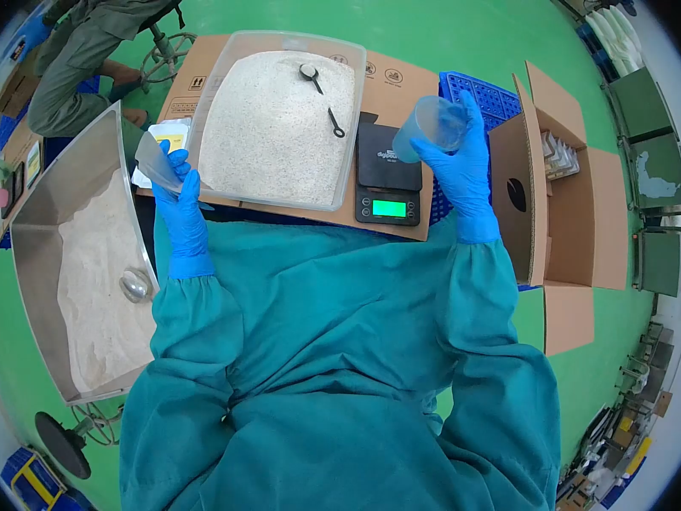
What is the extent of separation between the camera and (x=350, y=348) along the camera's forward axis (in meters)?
0.418

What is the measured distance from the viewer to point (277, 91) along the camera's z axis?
1.254ft

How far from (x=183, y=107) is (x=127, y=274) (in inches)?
23.01

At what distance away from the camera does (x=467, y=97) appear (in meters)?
0.265

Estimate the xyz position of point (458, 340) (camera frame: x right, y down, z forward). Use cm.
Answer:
(16.3, 11.6, 32.0)

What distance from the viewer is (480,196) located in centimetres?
28.8

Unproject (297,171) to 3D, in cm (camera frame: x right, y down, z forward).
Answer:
(-7.2, -14.2, 42.4)

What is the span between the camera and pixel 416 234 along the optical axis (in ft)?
1.645

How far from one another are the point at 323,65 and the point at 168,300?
52.2 cm

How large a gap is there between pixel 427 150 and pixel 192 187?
27.5 centimetres

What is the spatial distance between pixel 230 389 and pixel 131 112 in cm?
91.3

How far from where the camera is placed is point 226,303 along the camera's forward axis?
12.65 inches

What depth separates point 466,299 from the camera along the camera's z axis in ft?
1.018

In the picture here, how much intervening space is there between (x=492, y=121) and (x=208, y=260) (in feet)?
2.426

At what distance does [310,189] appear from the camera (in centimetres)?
44.3

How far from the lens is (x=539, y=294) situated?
373mm

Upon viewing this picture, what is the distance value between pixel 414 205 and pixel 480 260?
0.219 meters

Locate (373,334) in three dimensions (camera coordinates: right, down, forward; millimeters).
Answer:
(57, 135, 435)
